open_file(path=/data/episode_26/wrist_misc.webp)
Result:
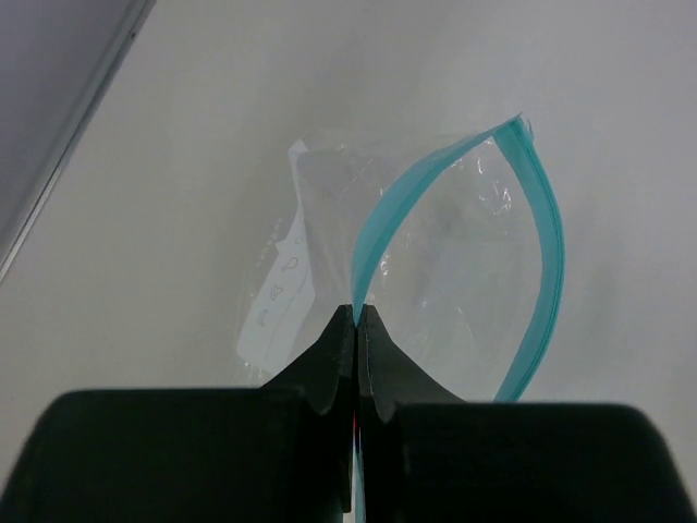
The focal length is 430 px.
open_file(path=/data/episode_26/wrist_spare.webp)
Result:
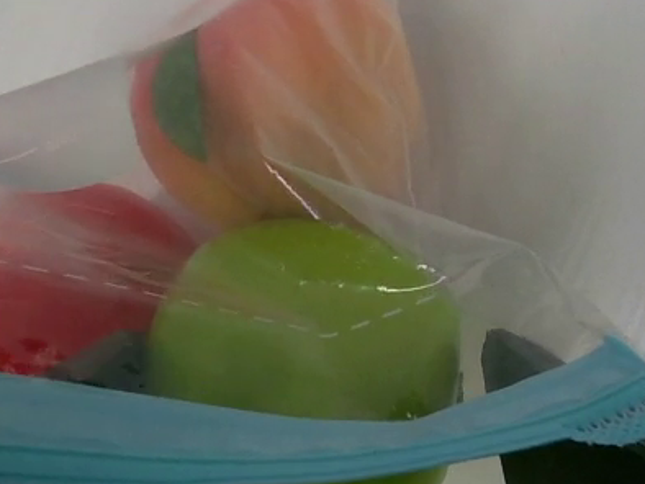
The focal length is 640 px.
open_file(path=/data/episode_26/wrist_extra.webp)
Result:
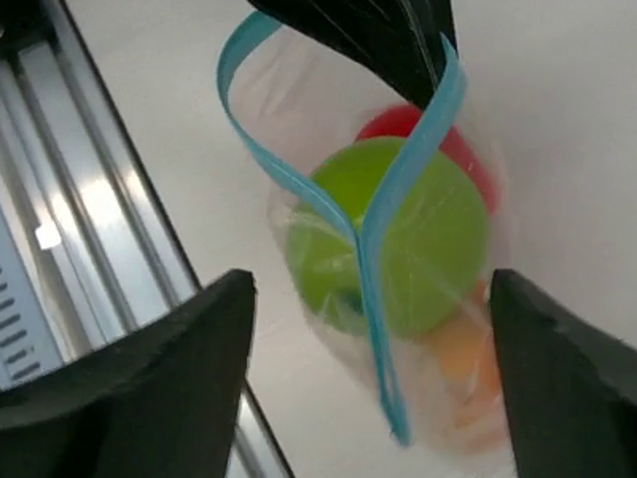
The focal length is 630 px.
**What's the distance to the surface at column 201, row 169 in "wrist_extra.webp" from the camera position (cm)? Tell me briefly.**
41.8cm.

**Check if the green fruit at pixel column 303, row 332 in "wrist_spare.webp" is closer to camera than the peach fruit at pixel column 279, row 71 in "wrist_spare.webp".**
Yes

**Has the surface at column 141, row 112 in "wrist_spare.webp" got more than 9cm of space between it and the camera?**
Yes

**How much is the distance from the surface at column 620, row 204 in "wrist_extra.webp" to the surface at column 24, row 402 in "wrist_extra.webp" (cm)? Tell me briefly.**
roughly 38.0cm

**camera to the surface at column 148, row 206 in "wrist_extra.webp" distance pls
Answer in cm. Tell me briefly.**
Around 41.7cm.

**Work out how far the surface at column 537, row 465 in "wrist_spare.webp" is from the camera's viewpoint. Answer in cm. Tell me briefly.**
About 11.4cm from the camera.

